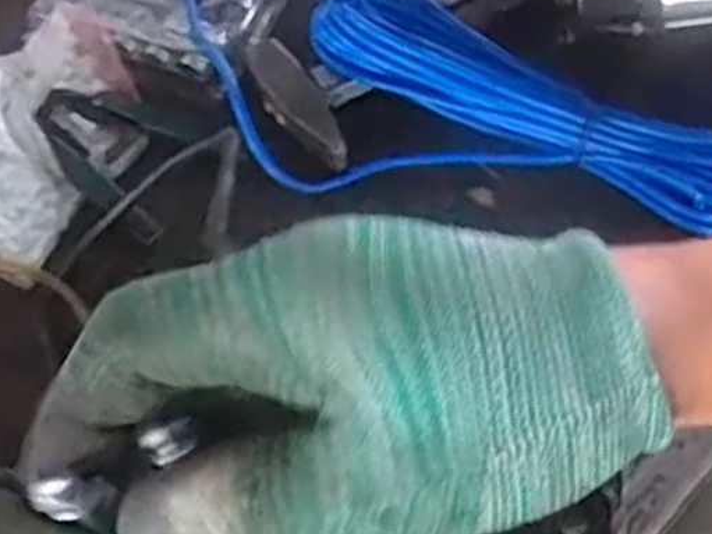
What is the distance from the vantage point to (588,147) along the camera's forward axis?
0.779 m

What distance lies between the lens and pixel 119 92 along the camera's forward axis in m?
0.822

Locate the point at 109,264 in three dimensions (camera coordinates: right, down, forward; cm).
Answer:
(-16.6, -0.3, 75.6)

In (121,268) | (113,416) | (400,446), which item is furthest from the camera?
(121,268)

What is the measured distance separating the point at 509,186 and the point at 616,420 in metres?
0.568

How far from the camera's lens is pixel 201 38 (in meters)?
0.858

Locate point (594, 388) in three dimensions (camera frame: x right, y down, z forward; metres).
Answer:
(0.054, 0.027, 0.231)

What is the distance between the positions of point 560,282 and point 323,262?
5.5cm

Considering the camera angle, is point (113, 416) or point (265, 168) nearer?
point (113, 416)

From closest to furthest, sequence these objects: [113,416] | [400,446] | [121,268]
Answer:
1. [400,446]
2. [113,416]
3. [121,268]

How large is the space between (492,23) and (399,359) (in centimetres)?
73.7

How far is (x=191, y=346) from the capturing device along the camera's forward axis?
0.244m

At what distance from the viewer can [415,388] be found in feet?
0.746

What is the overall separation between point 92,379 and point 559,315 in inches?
4.20

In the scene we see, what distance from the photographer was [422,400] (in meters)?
0.227

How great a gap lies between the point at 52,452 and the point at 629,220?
0.584 m

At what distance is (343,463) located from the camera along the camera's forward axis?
233mm

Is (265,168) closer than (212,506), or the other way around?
(212,506)

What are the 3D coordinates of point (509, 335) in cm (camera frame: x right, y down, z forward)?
(3.4, 1.5, 23.0)

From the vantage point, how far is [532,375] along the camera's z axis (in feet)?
0.752

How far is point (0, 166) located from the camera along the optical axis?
2.542 feet

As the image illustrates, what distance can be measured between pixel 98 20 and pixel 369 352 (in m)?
0.691

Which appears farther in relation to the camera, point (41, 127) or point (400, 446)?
point (41, 127)
